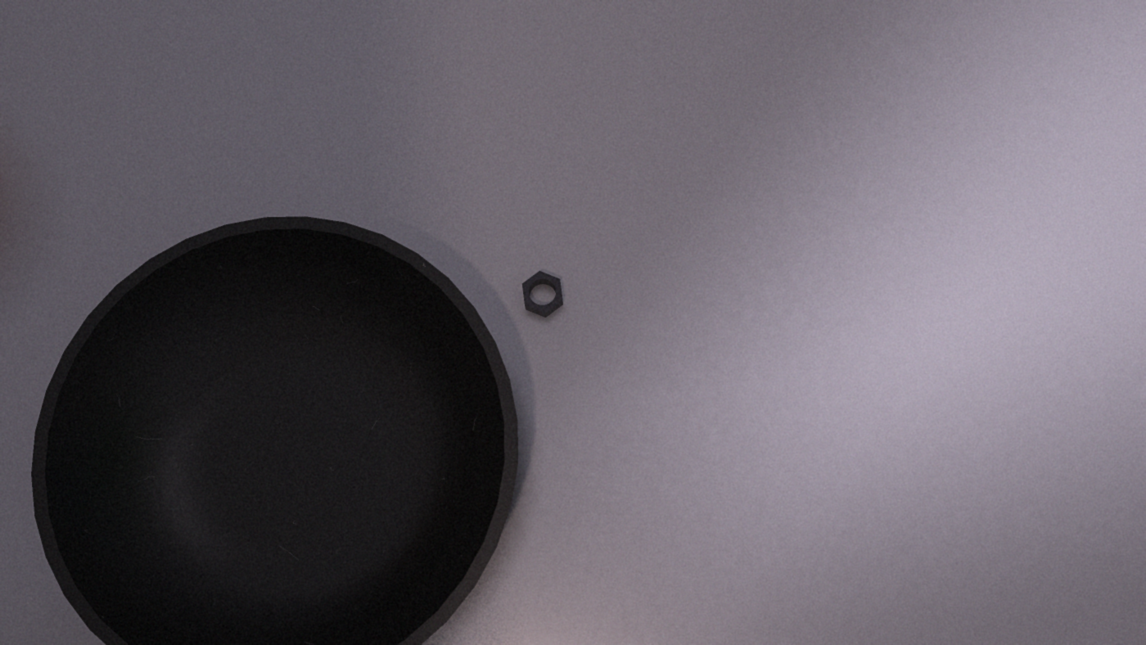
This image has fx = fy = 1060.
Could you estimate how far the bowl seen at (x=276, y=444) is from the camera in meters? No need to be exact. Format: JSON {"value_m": 0.26}
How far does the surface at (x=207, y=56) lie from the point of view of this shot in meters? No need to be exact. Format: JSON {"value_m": 0.28}
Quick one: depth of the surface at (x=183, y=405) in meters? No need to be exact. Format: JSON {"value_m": 0.26}
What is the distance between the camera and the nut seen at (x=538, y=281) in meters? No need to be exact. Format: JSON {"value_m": 0.27}
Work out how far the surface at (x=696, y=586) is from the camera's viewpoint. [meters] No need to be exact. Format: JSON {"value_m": 0.25}
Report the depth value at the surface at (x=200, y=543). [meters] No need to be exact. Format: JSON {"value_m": 0.25}
